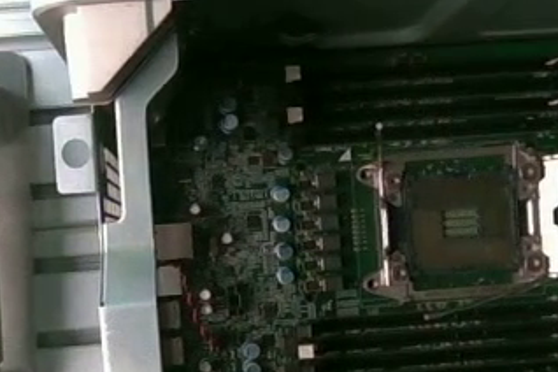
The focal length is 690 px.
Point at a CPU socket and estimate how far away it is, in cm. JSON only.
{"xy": [457, 209], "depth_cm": 35.2}
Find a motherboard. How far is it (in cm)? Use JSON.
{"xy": [446, 262], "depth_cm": 35.2}
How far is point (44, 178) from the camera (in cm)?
36.9
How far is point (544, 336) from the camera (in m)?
0.35
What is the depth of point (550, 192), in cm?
34.3
